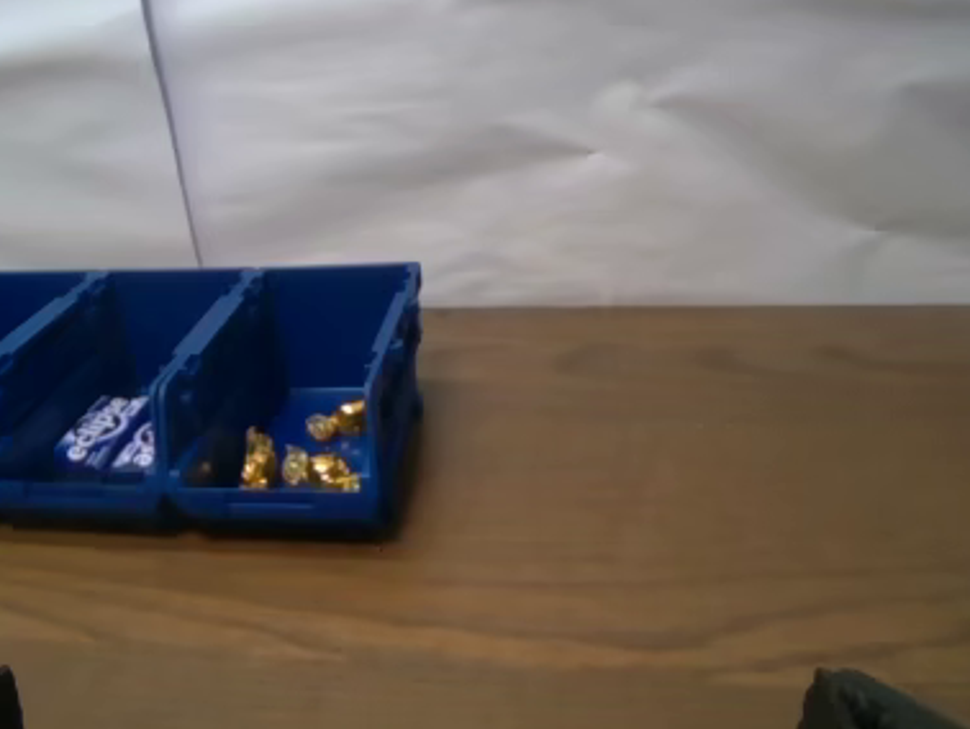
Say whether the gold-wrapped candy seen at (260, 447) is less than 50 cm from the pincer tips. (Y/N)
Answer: Y
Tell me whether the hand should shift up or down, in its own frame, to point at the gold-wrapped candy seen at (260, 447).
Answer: down
